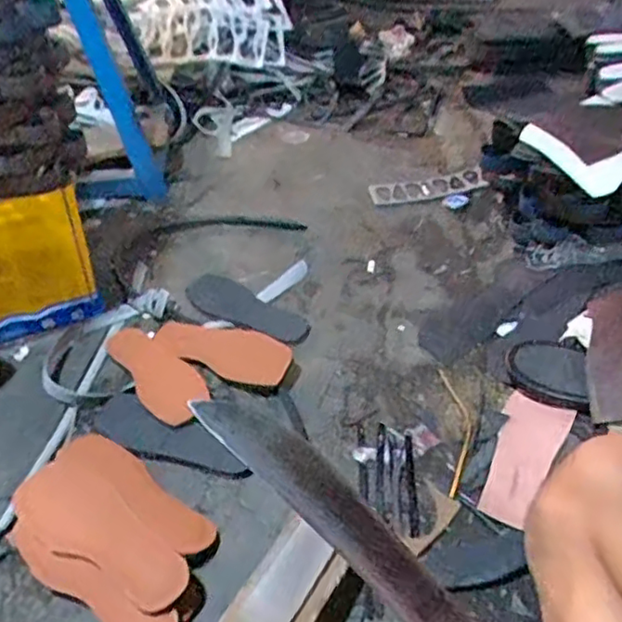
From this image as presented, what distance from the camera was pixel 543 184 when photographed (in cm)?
111.8

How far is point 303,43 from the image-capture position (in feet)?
7.68

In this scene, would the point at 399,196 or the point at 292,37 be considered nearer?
the point at 399,196

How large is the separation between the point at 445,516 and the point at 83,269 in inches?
27.27

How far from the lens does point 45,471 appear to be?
0.77 m

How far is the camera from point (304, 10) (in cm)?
249.3

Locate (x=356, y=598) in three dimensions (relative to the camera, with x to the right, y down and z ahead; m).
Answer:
(0.050, 0.311, 0.686)

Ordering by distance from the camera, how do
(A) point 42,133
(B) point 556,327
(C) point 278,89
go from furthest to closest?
(C) point 278,89, (B) point 556,327, (A) point 42,133

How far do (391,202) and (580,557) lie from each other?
41.21 inches

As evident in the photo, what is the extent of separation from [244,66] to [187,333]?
1274 millimetres

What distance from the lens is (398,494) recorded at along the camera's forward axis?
0.78 meters

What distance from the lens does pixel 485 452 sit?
32.51 inches

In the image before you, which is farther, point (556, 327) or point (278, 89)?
point (278, 89)

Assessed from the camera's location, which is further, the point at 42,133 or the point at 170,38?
the point at 170,38

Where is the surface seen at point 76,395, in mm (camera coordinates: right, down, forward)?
(-348, 126, 941)

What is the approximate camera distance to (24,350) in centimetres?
103.7

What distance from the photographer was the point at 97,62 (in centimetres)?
139.0

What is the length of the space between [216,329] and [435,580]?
52.4 cm

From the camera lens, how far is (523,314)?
1092 millimetres

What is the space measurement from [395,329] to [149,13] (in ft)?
5.42

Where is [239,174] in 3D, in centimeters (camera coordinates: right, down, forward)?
(-16.6, -31.7, 148.0)

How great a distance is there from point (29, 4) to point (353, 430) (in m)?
0.76

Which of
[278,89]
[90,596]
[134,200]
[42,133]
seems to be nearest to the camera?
[90,596]
